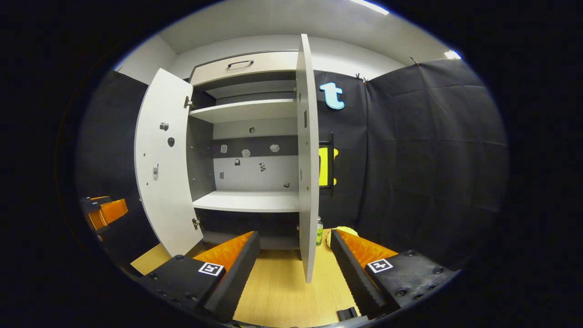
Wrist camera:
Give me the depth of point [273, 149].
757 millimetres

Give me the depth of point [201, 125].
602 millimetres

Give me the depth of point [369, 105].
868 millimetres

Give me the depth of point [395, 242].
666 millimetres

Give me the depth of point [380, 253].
78 millimetres

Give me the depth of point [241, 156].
757 millimetres

